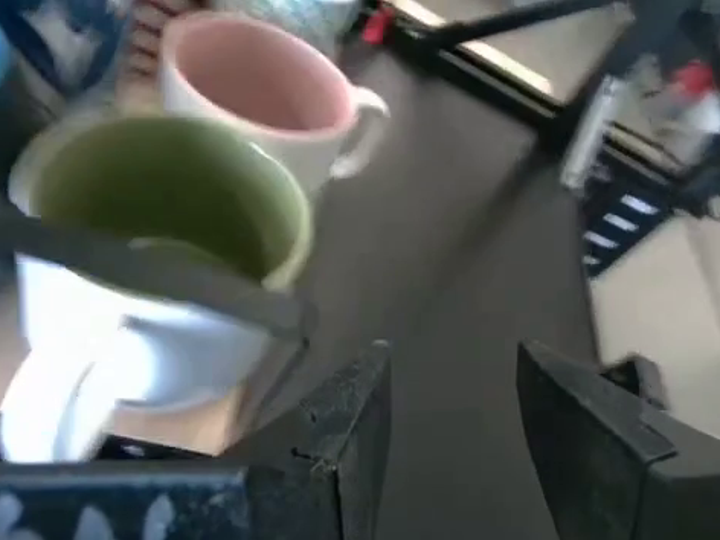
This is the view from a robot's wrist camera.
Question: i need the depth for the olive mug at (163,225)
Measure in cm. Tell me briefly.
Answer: It's 23.5 centimeters away.

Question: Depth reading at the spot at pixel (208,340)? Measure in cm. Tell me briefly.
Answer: 16.9 centimeters, roughly.

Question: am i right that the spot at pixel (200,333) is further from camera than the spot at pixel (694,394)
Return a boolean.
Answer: False

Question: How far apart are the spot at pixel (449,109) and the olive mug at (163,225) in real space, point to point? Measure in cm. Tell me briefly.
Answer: The distance is about 43.2 centimeters.

